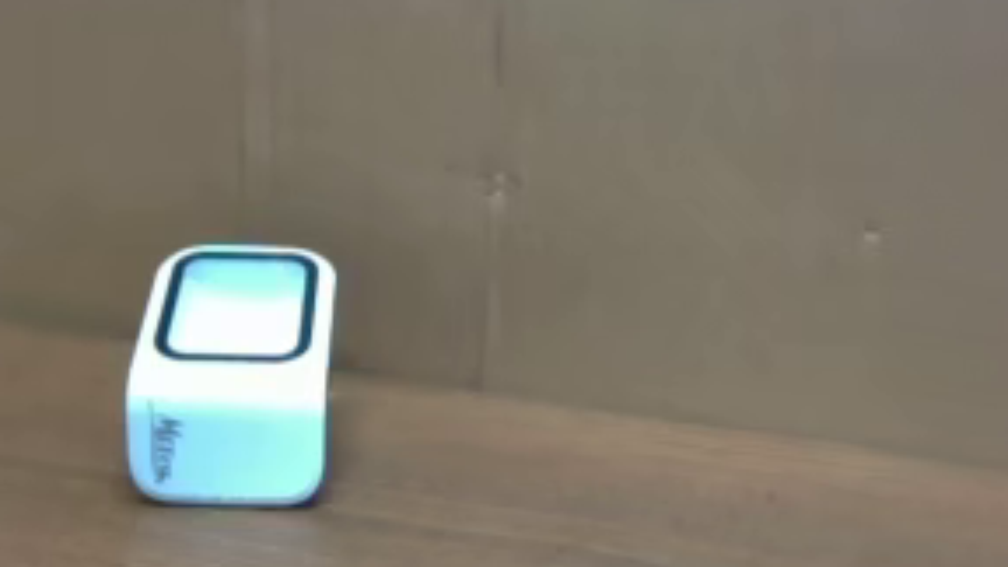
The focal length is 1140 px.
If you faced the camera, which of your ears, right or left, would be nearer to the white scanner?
Right
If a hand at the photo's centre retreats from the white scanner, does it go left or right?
Right
